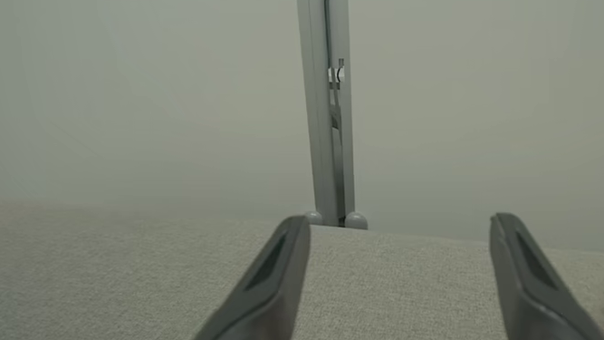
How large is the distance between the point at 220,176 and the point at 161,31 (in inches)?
9.80

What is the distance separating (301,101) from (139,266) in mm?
382

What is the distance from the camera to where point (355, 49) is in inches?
26.26

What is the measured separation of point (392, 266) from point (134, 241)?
259 mm

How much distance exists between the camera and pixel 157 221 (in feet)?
1.745

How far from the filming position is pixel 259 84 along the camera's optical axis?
0.738m

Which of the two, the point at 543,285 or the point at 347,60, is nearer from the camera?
the point at 543,285

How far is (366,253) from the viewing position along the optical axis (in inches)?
16.12

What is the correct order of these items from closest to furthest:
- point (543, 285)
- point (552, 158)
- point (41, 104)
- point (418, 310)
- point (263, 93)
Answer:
point (543, 285) → point (418, 310) → point (552, 158) → point (263, 93) → point (41, 104)

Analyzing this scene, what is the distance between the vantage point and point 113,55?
2.690 feet

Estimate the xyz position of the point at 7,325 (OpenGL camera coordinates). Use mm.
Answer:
(-208, -112, -357)

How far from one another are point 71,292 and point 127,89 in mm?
511

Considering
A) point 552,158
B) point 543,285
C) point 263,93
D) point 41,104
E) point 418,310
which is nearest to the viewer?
point 543,285

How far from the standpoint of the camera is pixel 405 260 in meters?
0.389

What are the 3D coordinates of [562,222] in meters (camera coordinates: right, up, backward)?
(0.391, -0.079, -0.611)

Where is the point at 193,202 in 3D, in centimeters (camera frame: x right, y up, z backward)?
(-19.3, -6.1, -86.4)

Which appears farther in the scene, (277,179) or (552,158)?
(277,179)

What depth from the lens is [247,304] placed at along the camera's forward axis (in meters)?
0.082

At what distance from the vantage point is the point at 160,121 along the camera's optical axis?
2.721 feet

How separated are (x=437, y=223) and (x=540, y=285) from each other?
0.651 metres

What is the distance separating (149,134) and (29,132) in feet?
0.865

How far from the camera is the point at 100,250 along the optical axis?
46.4cm
